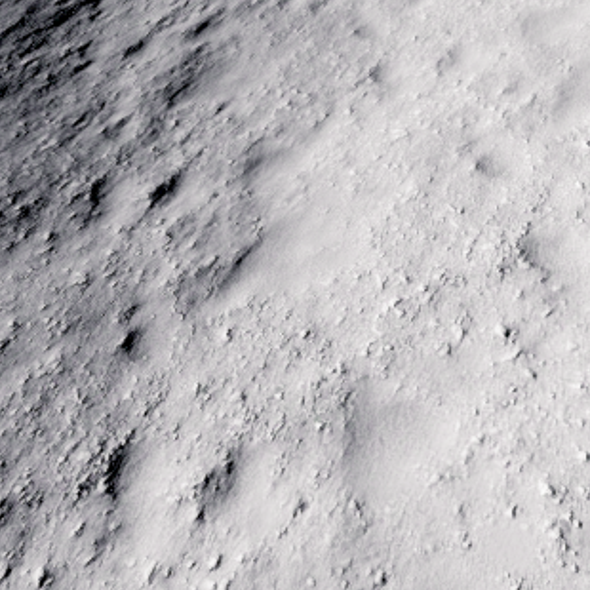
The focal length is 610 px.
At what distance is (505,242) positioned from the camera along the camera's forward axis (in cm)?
553

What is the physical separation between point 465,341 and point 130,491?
3.09 meters

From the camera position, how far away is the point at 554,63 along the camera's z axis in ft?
22.0

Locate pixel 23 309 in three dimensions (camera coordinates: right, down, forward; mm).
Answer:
(-2948, 82, 7552)

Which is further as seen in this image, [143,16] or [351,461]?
[143,16]

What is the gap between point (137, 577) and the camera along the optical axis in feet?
17.1

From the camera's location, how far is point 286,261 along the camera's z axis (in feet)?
21.8

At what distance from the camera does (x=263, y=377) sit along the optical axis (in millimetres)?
5832

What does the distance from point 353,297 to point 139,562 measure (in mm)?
2691

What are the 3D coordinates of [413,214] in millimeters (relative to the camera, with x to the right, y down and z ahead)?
(1272, -866, 6273)

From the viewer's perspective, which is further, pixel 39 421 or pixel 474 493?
pixel 39 421

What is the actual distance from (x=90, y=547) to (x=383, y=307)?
9.94 feet

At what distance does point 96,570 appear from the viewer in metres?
5.41

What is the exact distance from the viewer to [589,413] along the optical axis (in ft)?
14.1

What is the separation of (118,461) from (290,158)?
12.9ft

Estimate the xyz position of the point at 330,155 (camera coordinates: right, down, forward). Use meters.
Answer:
(0.46, -1.78, 7.54)

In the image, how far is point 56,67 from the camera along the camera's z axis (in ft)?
36.2

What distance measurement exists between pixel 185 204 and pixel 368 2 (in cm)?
486

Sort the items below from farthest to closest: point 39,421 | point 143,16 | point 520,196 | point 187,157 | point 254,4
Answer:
point 143,16, point 254,4, point 187,157, point 39,421, point 520,196

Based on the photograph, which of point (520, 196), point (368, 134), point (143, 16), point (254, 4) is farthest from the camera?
point (143, 16)

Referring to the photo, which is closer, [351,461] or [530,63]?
[351,461]

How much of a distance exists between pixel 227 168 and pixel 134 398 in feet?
10.5

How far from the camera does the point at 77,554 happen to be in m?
5.56
